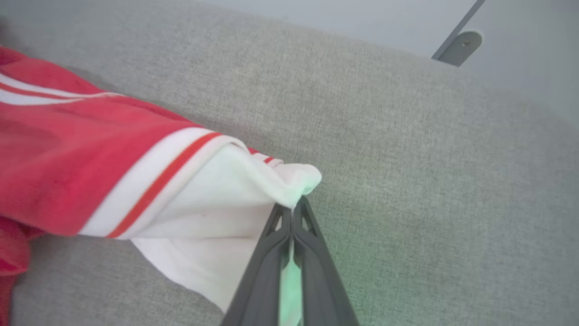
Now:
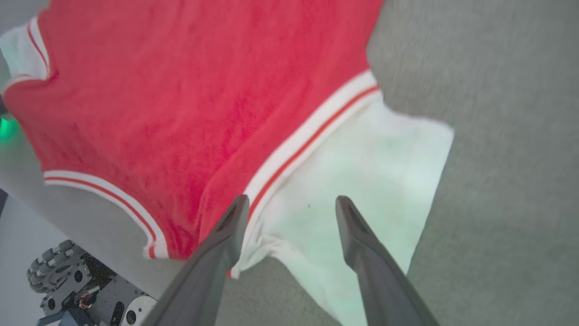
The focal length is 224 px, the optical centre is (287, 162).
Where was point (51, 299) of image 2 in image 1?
out of view
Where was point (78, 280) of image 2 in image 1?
out of view
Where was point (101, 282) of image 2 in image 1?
out of view
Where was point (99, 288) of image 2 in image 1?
out of view
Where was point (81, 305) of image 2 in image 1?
out of view
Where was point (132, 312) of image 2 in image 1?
out of view
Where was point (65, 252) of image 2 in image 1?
out of view
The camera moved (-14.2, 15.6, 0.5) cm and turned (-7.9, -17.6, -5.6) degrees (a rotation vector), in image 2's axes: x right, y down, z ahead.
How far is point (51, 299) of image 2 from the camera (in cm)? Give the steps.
Match in image 1: out of view, so can't triangulate
Depth by eye ≈ 46.2 cm
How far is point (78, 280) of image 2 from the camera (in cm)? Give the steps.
Match in image 1: out of view, so can't triangulate
Depth by eye ≈ 46.0 cm
